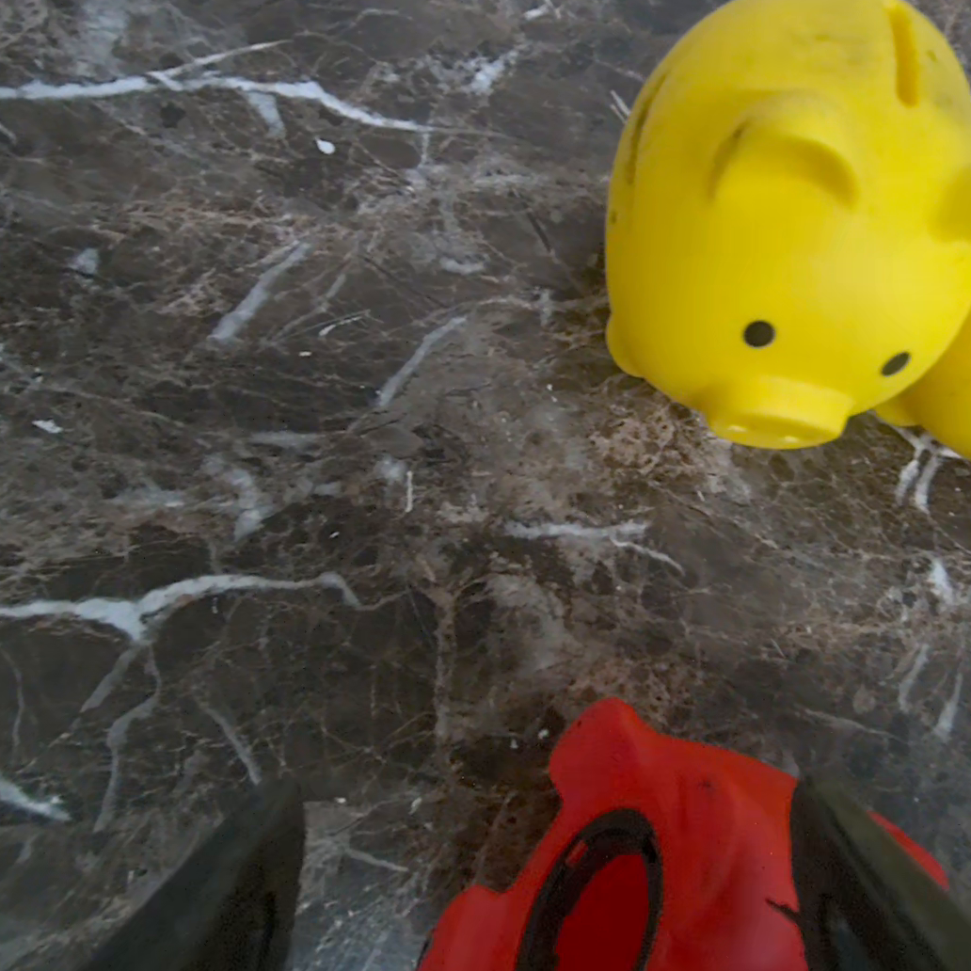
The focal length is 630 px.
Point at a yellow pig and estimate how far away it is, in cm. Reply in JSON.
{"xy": [817, 223], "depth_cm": 13.9}
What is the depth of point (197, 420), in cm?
19.2
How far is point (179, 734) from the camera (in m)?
0.17
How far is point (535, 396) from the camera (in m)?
0.22
